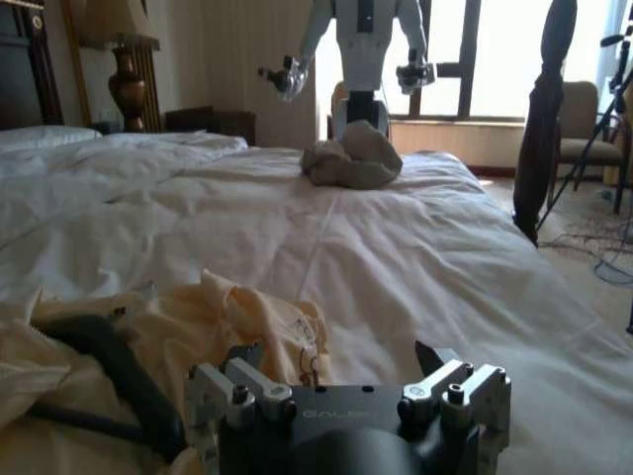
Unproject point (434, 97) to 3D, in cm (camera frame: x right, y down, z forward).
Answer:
(154.6, -150.1, 433.7)

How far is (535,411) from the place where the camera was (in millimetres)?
293

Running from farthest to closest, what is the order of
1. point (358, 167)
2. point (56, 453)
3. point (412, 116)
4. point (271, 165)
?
point (412, 116), point (271, 165), point (358, 167), point (56, 453)

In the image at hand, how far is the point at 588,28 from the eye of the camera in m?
3.481

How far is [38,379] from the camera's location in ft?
1.000

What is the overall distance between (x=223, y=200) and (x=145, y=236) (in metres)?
0.223

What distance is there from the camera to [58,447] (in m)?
0.280

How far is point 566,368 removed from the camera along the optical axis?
0.347 metres

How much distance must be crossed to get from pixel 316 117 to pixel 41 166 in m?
2.693

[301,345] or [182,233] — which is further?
[182,233]

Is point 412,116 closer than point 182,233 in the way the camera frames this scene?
No

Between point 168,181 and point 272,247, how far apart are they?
57.1cm

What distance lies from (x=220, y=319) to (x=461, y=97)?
4.632 metres

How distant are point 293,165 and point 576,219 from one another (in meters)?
2.779

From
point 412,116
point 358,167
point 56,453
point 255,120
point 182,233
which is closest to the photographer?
point 56,453

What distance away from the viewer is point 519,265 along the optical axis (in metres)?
0.528

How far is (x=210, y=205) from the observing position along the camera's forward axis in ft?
2.741

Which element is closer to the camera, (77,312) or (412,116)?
(77,312)

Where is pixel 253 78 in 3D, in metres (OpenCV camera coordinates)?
(-0.705, -1.316, 3.374)

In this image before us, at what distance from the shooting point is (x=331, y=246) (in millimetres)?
591

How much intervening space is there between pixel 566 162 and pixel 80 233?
3752 millimetres

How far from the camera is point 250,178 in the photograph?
3.599 ft

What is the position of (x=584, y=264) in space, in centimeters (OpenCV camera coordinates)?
(169.9, 9.4, 205.7)
